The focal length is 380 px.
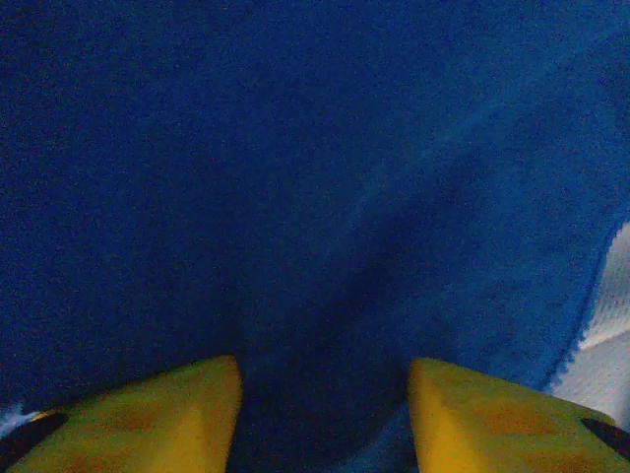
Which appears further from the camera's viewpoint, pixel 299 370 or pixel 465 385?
pixel 299 370

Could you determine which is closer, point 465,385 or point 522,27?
point 465,385

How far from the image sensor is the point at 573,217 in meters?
0.12

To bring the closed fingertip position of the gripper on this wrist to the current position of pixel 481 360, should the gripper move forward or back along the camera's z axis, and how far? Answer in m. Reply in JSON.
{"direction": "forward", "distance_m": 0.019}

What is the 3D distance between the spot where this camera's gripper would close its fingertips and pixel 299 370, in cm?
0.6

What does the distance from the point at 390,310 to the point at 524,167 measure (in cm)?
5.7

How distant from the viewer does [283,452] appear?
0.09m

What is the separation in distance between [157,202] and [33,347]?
0.113ft

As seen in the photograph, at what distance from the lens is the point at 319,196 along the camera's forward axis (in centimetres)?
9.0

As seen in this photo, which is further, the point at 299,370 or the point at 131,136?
the point at 299,370

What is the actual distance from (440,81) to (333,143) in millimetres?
34

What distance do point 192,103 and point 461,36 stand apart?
0.218ft

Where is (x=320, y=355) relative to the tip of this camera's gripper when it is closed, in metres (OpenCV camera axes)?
(0.000, -0.004, 0.003)

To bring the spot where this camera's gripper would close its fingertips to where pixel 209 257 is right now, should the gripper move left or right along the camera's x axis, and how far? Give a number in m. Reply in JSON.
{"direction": "left", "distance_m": 0.024}

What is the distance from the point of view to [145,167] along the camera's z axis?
7.6 centimetres

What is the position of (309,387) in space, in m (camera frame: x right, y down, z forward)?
(-0.001, 0.038, 0.095)

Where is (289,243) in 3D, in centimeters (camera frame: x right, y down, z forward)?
(-0.6, 0.2, 9.0)

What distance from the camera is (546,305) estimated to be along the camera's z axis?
12.0cm

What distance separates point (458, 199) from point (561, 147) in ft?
0.12

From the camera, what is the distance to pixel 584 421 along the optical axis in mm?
63

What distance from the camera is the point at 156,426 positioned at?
0.06 metres

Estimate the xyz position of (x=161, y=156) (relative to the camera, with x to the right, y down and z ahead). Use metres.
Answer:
(-0.031, -0.016, 0.077)

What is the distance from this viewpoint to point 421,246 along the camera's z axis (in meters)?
0.10

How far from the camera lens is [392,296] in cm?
10.2

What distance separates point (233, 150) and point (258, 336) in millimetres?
44
